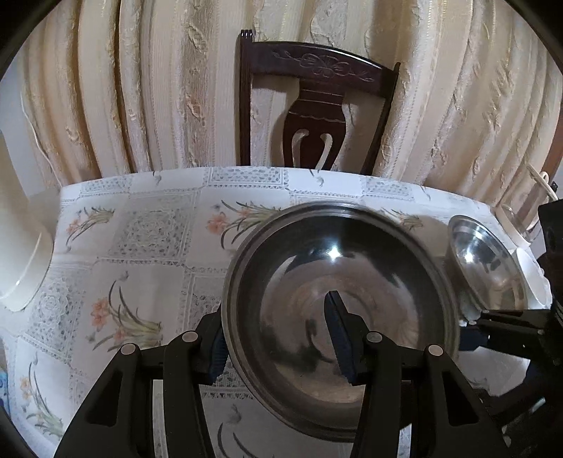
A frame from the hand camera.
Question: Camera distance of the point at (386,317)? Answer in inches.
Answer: 5.6

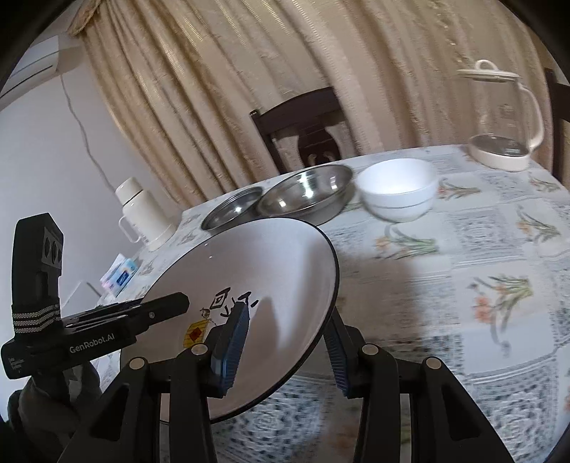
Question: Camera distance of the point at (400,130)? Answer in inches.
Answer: 20.3

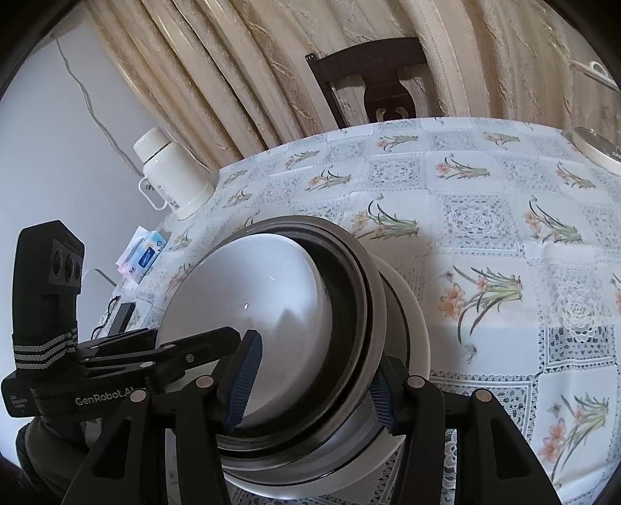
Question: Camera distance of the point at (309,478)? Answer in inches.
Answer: 3.2

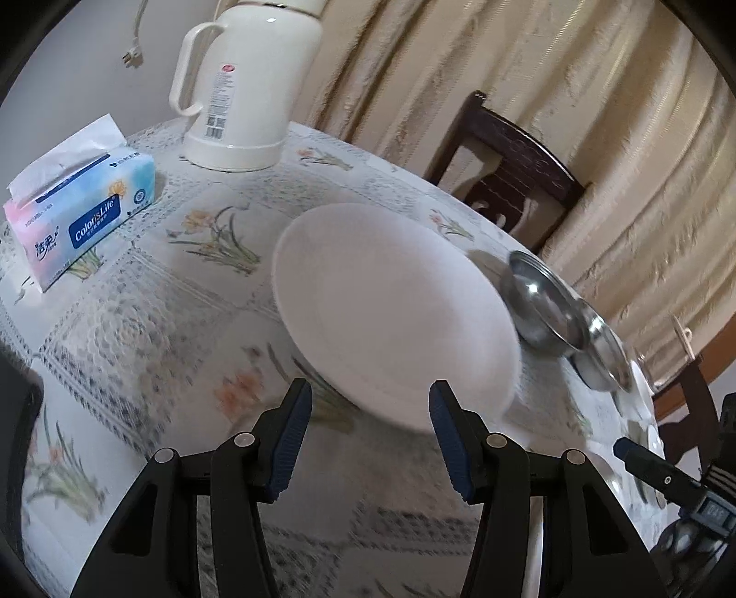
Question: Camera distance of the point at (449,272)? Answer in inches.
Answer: 10.3

